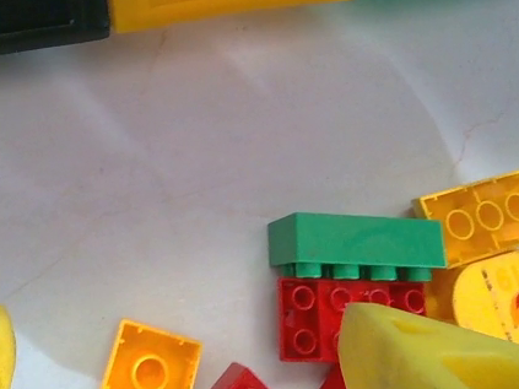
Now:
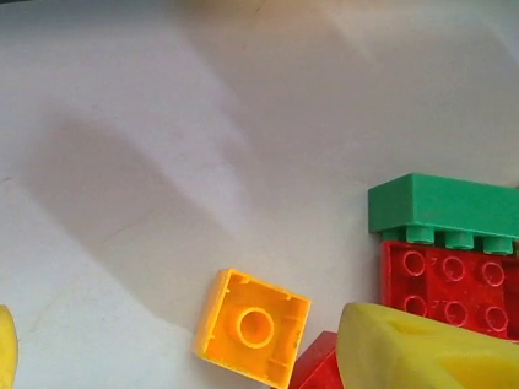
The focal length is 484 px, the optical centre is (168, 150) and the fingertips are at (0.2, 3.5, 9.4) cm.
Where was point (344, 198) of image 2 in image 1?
[244, 234]
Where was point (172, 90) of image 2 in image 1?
[72, 141]
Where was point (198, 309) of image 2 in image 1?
[103, 357]
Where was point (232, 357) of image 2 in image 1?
out of view
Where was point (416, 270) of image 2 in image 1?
[305, 304]
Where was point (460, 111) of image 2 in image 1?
[356, 139]
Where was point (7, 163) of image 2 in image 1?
out of view
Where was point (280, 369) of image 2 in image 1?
out of view
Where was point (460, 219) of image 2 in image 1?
[344, 252]
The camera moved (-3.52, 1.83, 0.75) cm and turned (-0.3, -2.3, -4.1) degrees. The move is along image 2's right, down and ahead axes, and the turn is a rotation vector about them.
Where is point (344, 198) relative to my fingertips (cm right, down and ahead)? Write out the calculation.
Match in image 1: (244, 234)
Lens distortion: small
With the camera's turn undone = (244, 234) rotated by (0.3, 2.3, 4.1) degrees = (258, 238)
Shift in x = 258 - 344 = -86 px
Pixels from centre = 258 - 168 = 90 px
Depth = (focal length * move right - pixels from centre * move ahead) / shift = (484 * (-3.52) - 90 * 0.75) / (-86) = (-1703.68 - 67.5) / (-86) = -1771.18 / (-86) = 20.6 cm
Right of the camera = (x - centre x) * depth / focal length = (344 - 168) * 20.6 / 484 = 7.5 cm
Down from the camera = (y - centre y) * depth / focal length = (198 - 150) * 20.6 / 484 = 2.0 cm
Offset = (right, down, depth) - fingertips = (7.5, 2.0, 20.6) - (0.2, 3.5, 9.4) = (7.3, -1.5, 11.2) cm
Between the fingers? no
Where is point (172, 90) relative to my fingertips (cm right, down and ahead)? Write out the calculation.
Match in image 1: (72, 141)
Lens distortion: small
With the camera's turn undone = (72, 141) rotated by (0.3, 2.3, 4.1) degrees = (93, 132)
Shift in x = 93 - 172 = -79 px
Pixels from centre = 93 - 168 = -75 px
Depth = (focal length * move right - pixels from centre * move ahead) / shift = (484 * (-3.52) - (-75) * 0.75) / (-79) = (-1703.68 - (-56.25)) / (-79) = -1647.43 / (-79) = 20.9 cm
Right of the camera = (x - centre x) * depth / focal length = (172 - 168) * 20.9 / 484 = 0.2 cm
Down from the camera = (y - centre y) * depth / focal length = (90 - 150) * 20.9 / 484 = -2.6 cm
Offset = (right, down, depth) - fingertips = (0.2, -2.6, 20.9) - (0.2, 3.5, 9.4) = (0.0, -6.1, 11.5) cm
Between the fingers? no
